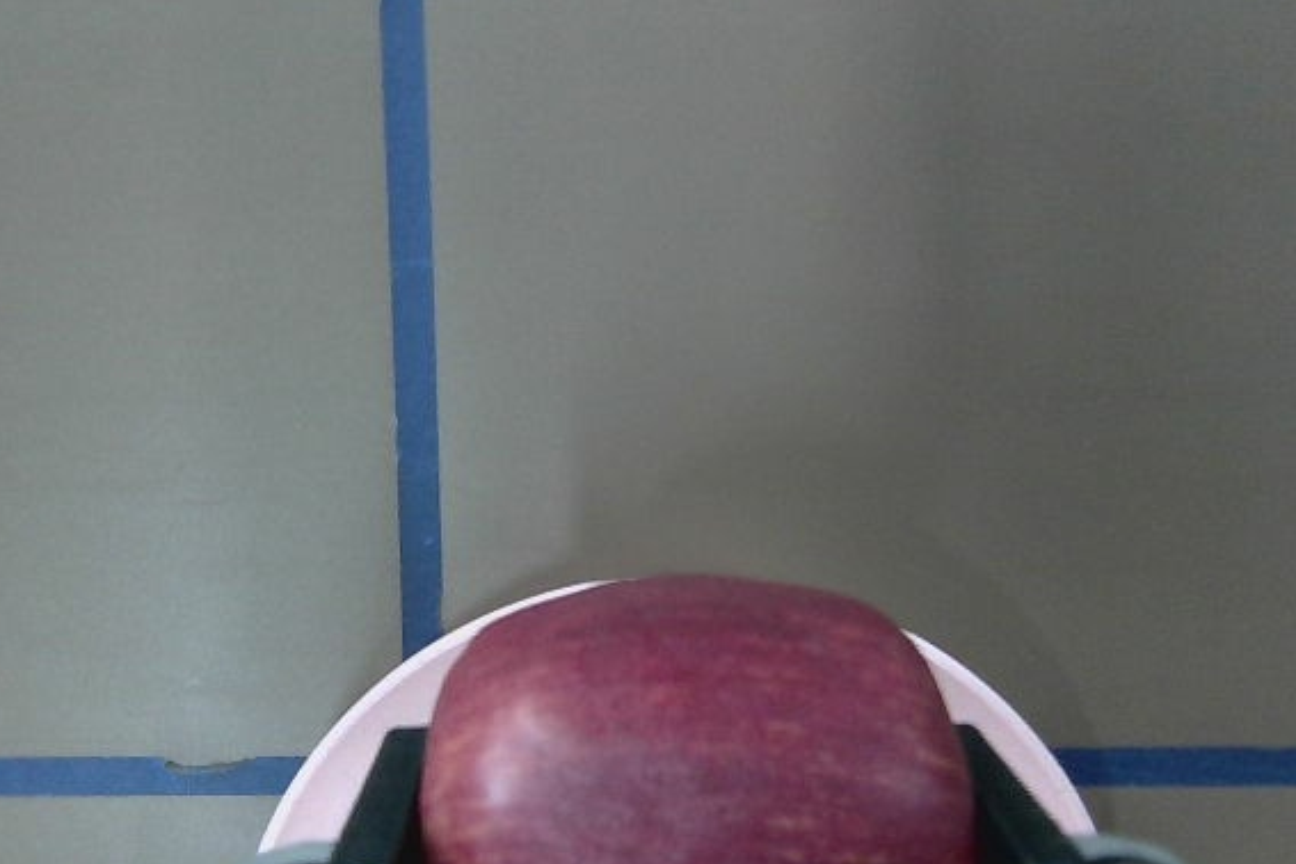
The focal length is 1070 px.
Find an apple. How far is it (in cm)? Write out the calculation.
Position in the image: (700, 842)
Edges: (424, 824), (972, 824)
Size in pixels = 972 - 424 = 548 px
Physical size ≈ 6.6 cm
Depth = focal length × physical size / size in pixels = 1070 × 6.6 / 548 = 12.9 cm
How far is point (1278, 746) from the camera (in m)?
0.256
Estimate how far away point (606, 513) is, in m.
0.251
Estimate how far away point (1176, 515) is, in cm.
24.9
